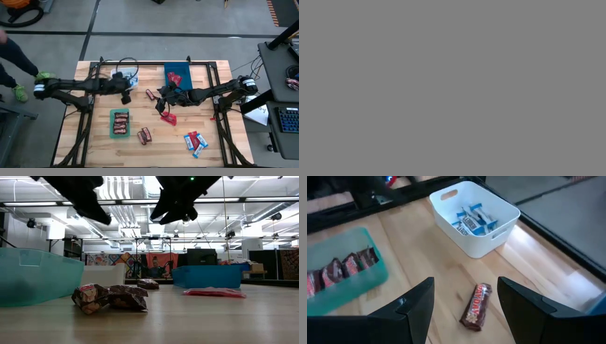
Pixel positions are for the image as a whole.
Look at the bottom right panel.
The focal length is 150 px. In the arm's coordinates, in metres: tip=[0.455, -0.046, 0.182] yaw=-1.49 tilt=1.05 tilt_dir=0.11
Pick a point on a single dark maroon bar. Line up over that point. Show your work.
Single dark maroon bar: pixel (477, 305)
Where the gripper would land: (468, 341)
Gap right in the image ≈ 0.019 m
Gap up in the image ≈ 0.051 m
Image right, in the arm's axes = (cos(yaw), sin(yaw)) = (cos(-1.49), sin(-1.49)) = (0.081, -0.997)
Image up, in the arm's axes = (-sin(yaw), cos(yaw)) = (0.997, 0.081)
Move = gap right * image right + gap up * image up = 0.019 * (0.081, -0.997) + 0.051 * (0.997, 0.081) = (0.052, -0.015) m
New position = tip + move = (0.455, -0.046) + (0.052, -0.015) = (0.507, -0.061) m
Distance to move = sqrt(0.052^2 + (-0.015)^2) = 0.054 m
Lined up before the move (within 0.02 m)? 0.054 >= 0.02, so no
